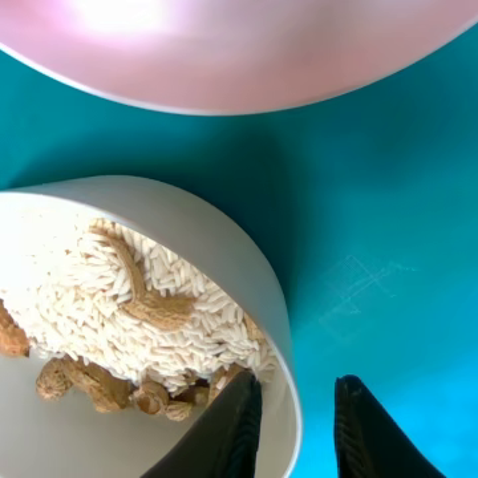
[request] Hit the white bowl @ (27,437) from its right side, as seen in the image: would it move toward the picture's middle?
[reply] No.
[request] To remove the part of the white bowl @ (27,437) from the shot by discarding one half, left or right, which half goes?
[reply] Left.
